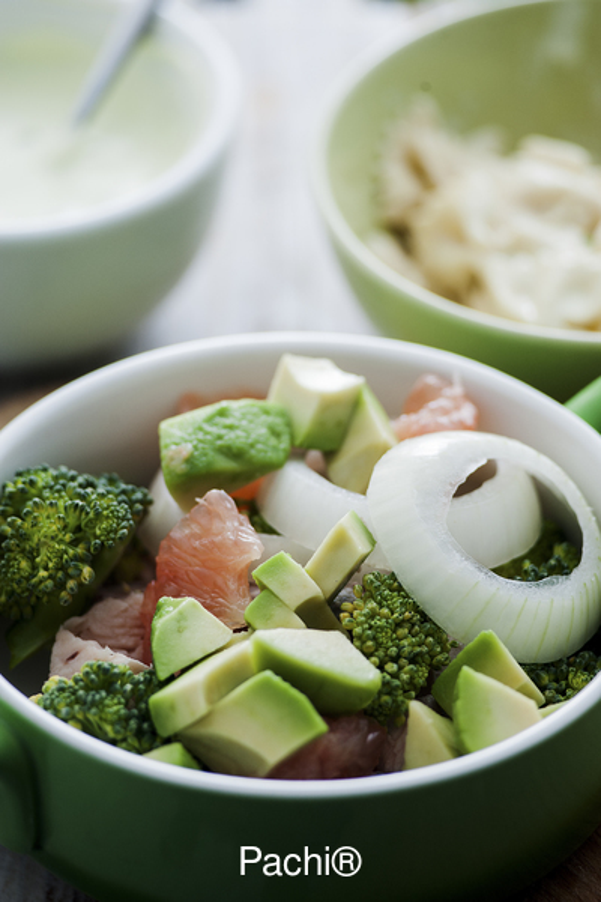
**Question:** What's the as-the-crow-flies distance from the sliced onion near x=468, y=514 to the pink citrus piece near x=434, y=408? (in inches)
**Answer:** Around 1.4 inches

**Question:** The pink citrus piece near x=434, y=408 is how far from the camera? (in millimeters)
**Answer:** Around 336 millimeters

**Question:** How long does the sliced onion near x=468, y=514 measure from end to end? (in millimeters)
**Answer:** Around 63 millimeters

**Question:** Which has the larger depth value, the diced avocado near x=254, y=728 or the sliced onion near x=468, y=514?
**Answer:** The sliced onion

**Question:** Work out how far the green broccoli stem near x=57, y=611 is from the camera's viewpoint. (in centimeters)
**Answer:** Around 31.9 centimeters

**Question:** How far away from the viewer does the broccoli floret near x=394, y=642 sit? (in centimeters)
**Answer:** Around 29.1 centimeters

